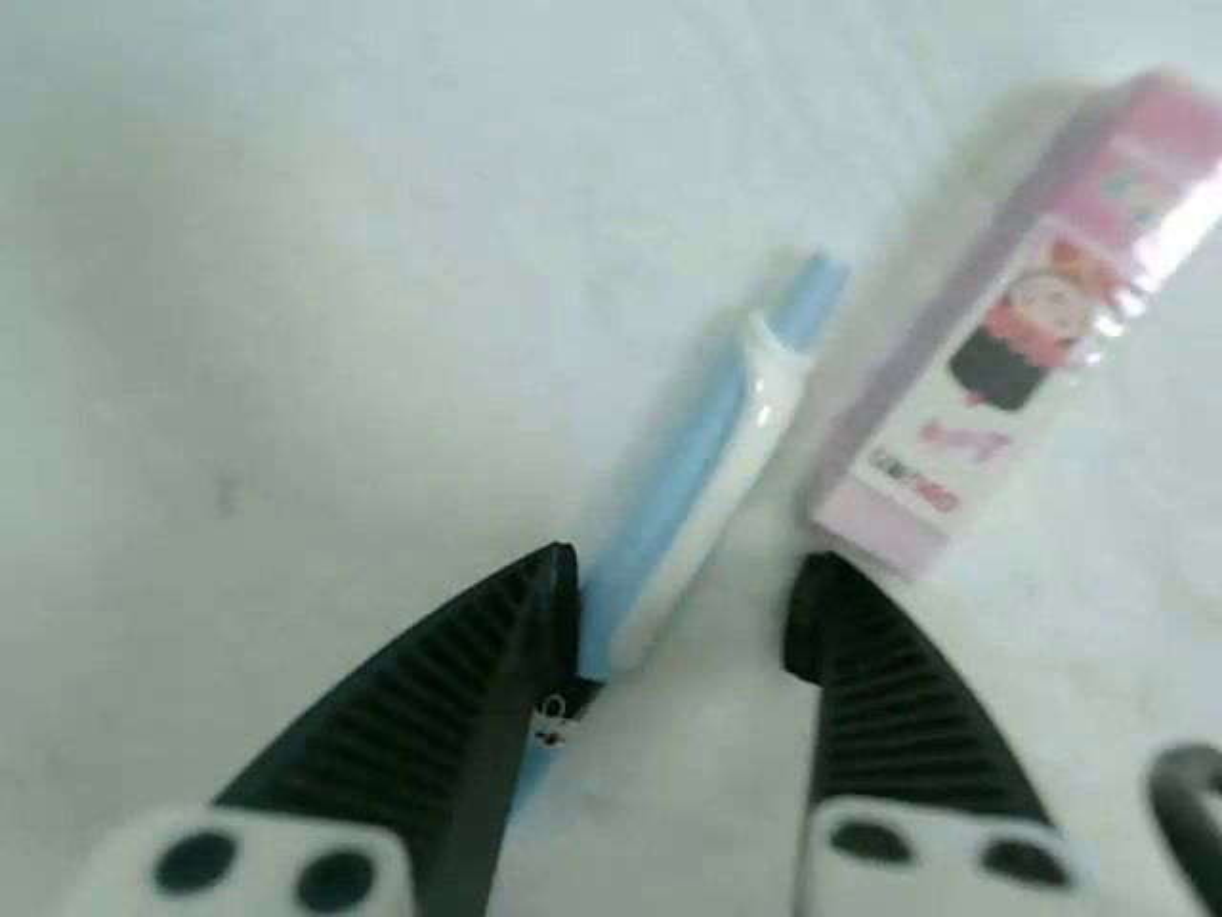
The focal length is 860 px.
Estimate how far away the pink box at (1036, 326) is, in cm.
10.5
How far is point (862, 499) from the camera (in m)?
0.117
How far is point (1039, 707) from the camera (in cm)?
13.0
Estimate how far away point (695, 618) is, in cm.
13.4
